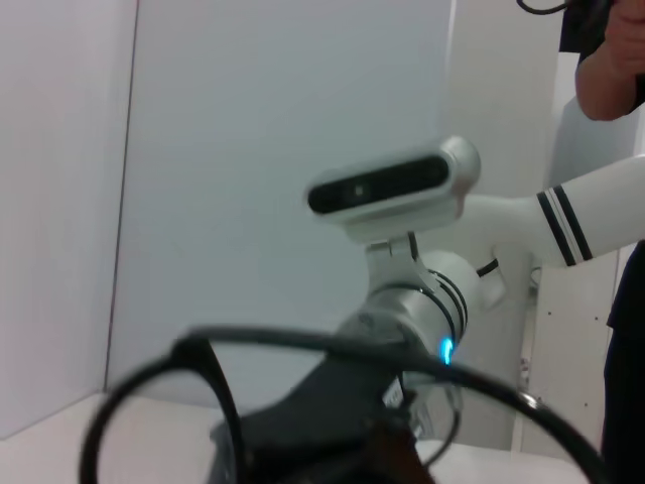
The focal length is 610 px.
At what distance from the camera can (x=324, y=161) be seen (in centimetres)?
75.0

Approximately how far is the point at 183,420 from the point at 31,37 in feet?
1.437

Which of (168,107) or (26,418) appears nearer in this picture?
(26,418)

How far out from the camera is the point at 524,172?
169.2 cm

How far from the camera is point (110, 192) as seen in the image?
30.21 inches

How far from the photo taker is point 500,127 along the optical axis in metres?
1.608

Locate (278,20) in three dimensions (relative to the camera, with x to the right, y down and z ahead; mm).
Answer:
(-46, -274, 755)

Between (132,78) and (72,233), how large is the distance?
0.742 ft

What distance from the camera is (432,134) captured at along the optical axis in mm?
728

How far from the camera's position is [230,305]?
777mm

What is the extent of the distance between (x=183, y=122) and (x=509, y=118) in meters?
1.097

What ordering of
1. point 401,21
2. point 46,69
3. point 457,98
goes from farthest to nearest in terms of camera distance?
point 457,98, point 401,21, point 46,69

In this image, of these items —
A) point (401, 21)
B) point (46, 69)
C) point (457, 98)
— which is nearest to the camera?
point (46, 69)

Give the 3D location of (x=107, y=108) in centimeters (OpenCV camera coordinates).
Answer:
(-25.0, -16.3, 74.0)

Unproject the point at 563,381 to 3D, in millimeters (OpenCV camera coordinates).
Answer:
(674, 373, 1687)

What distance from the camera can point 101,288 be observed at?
77.4 centimetres

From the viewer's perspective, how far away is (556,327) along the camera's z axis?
168.8 cm

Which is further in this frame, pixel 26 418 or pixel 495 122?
pixel 495 122

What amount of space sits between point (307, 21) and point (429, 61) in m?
0.155

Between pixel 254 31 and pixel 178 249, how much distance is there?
11.34 inches

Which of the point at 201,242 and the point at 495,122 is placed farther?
the point at 495,122

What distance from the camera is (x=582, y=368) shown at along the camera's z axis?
66.03 inches

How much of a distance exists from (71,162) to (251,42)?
261 mm
